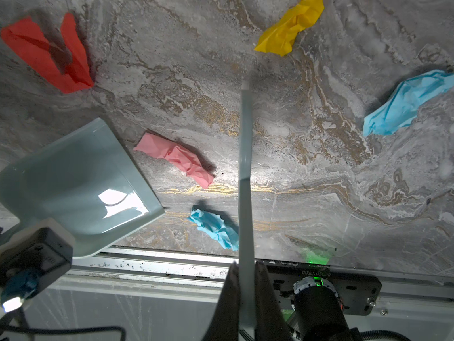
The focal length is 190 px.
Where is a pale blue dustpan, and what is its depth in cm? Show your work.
Location: (79, 182)
Endpoints: (39, 150), (97, 252)
Size in pixels = √((97 - 39)² + (252 - 150)²) = 117 px
Physical size ≈ 14.6 cm
Distance from the camera = focal length · physical size / size in pixels = 190 · 14.6 / 117 = 23.7 cm
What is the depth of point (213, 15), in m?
0.187
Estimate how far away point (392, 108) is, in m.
0.197
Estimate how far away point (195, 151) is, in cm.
23.3
